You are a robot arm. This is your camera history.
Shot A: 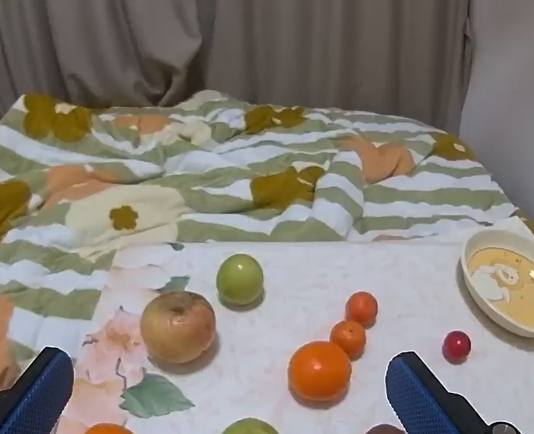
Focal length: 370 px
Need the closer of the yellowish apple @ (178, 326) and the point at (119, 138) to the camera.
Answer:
The yellowish apple @ (178, 326).
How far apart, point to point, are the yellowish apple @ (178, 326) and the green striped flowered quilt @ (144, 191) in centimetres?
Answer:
Close to 59.5 cm.
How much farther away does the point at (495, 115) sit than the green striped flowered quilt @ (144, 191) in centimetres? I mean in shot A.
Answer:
Estimated 32.8 cm.
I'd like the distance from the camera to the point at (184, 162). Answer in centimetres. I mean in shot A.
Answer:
Close to 99.4 cm.
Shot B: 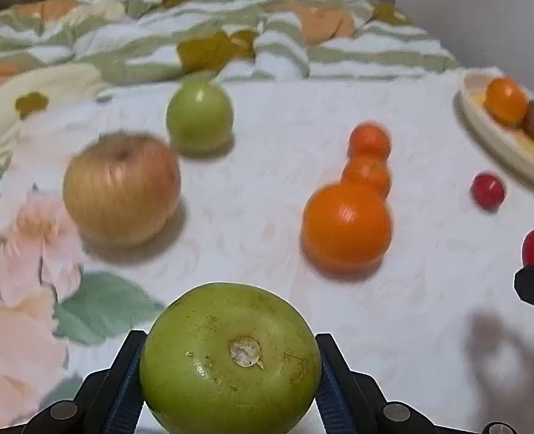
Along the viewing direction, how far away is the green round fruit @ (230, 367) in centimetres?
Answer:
The green round fruit @ (230, 367) sits about 8.1 cm away.
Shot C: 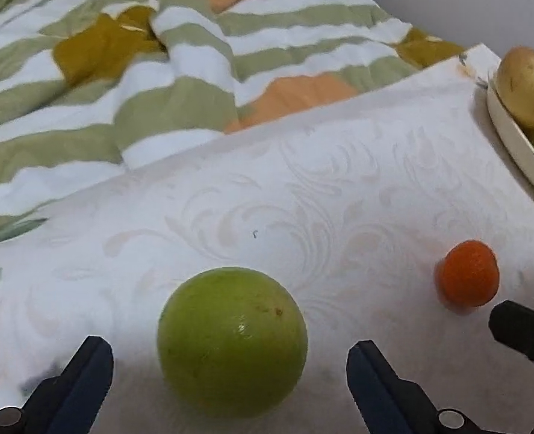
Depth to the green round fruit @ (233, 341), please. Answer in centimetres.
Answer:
The green round fruit @ (233, 341) sits about 10.2 cm away.
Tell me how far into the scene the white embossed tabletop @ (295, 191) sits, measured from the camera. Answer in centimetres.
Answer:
Roughly 19.9 cm from the viewpoint.
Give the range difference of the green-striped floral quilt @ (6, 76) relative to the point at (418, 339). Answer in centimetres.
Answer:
My estimate is 24.2 cm.
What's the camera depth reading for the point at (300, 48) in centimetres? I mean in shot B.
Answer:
Maybe 76.6 cm.
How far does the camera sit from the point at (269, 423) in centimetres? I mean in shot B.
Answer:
Close to 8.0 cm.
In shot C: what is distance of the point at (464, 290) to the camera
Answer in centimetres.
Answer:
Estimated at 17.0 cm.
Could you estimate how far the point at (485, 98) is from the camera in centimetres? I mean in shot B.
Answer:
About 38.7 cm from the camera.
